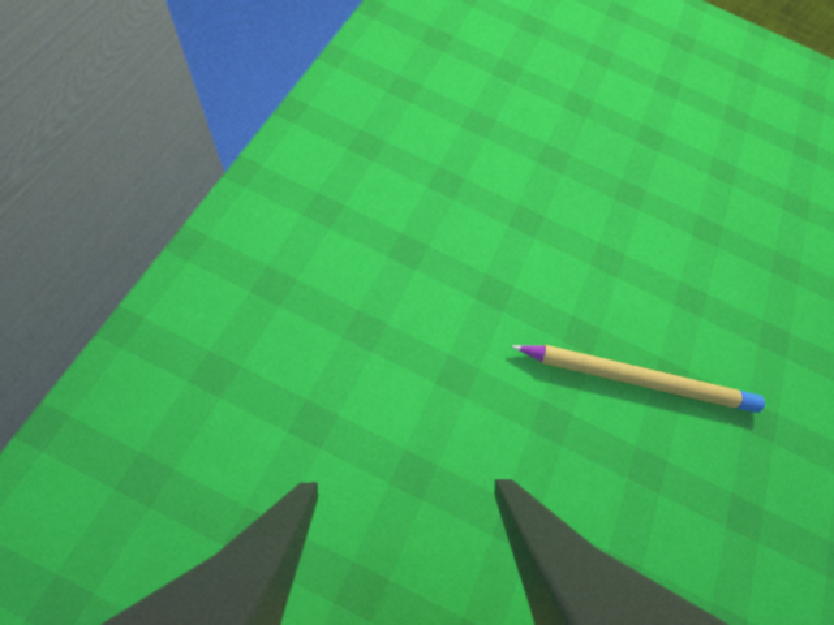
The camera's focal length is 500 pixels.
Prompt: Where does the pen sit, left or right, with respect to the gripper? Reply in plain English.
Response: Right, as far as I can tell.

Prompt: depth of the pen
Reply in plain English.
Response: Estimated at 21.1 cm.

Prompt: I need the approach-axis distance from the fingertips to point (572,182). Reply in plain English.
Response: 11.7 cm from the fingertips.

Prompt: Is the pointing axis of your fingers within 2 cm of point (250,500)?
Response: nope

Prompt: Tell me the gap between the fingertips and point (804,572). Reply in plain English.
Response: About 17.1 cm from point (804,572).

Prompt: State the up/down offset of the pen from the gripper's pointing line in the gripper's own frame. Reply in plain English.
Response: Jog 1.7 cm up.

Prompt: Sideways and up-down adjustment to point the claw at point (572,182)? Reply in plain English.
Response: About 8.5 cm right and 10.4 cm up.

